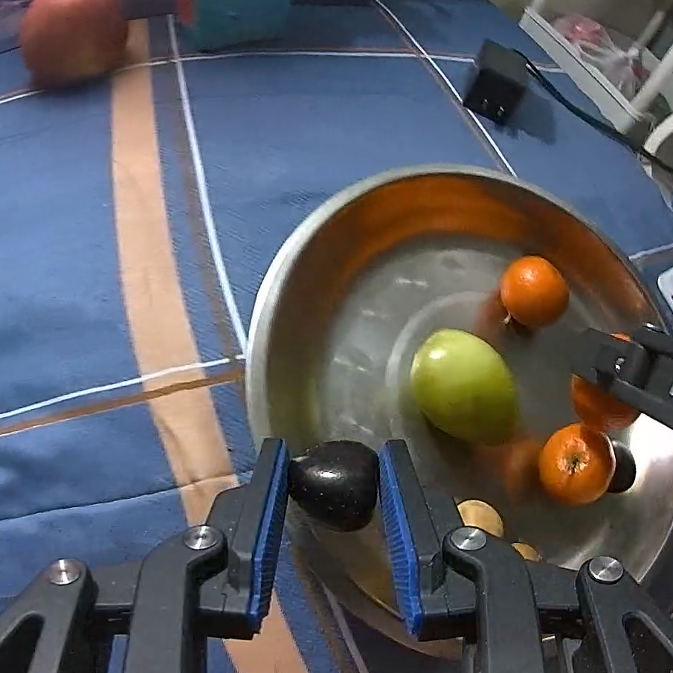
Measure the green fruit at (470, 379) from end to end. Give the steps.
Actual size ≈ 3.9 cm
Endpoints: (444, 431), (488, 344)
Apparent size = sqrt((488 - 444)^2 + (431 - 344)^2) = 97 px
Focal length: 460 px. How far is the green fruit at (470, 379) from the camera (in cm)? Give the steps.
Distance = focal length * actual size / apparent size = 460 * 3.9 / 97 = 18.5 cm
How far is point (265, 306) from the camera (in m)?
0.168
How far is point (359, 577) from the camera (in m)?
0.138
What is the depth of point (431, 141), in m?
0.275
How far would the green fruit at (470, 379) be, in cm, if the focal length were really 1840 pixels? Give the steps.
Distance = focal length * actual size / apparent size = 1840 * 3.9 / 97 = 74.0 cm
